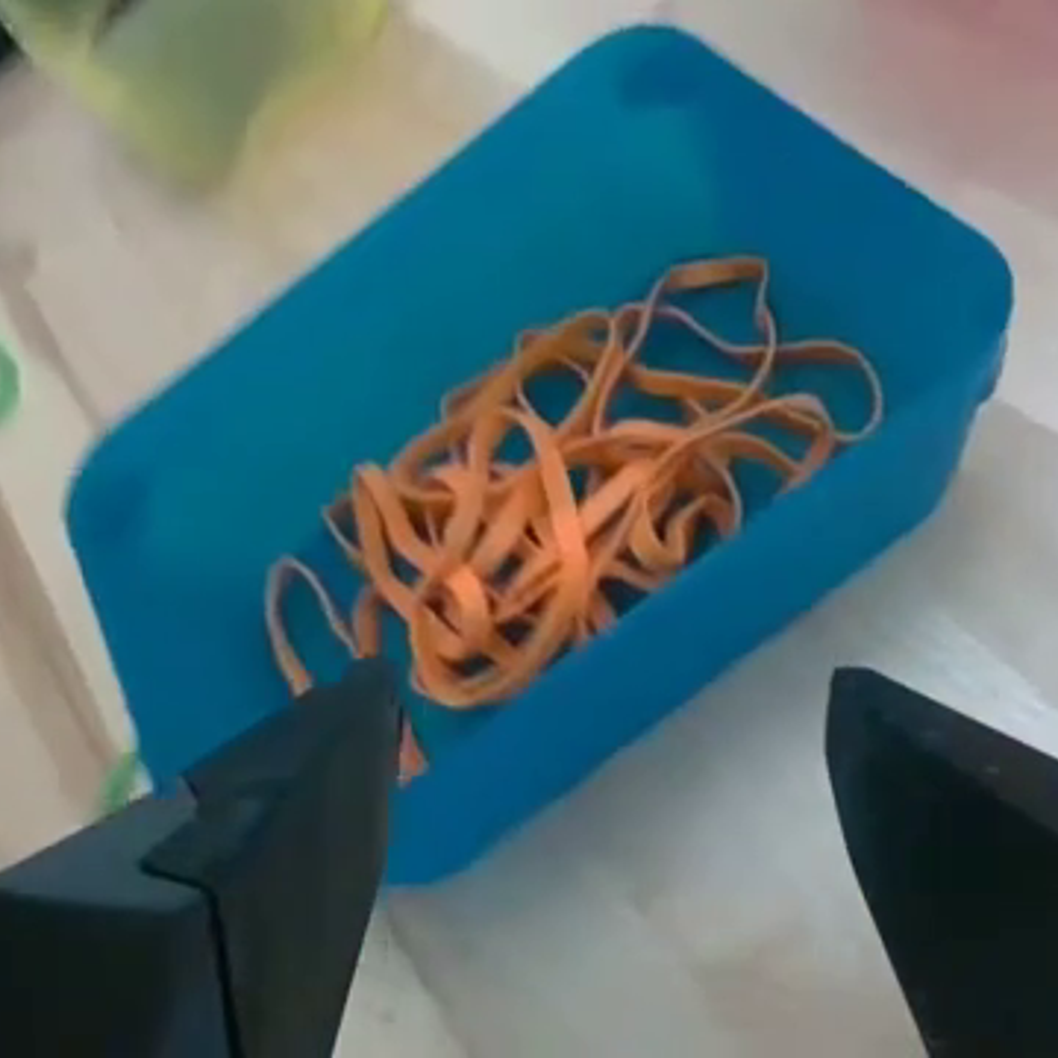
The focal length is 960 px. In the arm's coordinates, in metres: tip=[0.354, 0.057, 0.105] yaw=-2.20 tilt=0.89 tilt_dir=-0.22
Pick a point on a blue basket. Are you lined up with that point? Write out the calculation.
Blue basket: pixel (650, 166)
Spot straight below the gripper: (821, 827)
Offset right in the image ≈ -0.017 m
Offset up in the image ≈ 0.162 m
Image right, in the arm's axes = (cos(yaw), sin(yaw)) = (cos(-2.20), sin(-2.20)) = (-0.589, -0.808)
Image up, in the arm's axes = (-sin(yaw), cos(yaw)) = (0.808, -0.589)
Move = offset right × image right + offset up × image up = -0.017 × (-0.589, -0.808) + 0.162 × (0.808, -0.589) = (0.141, -0.082) m
Target = tip + move = (0.354, 0.057) + (0.141, -0.082) = (0.495, -0.025) m
Distance to move = √(0.141² + (-0.082)²) = 0.163 m
Lined up (within 0.02 m)? 0.163 ≥ 0.02, so no
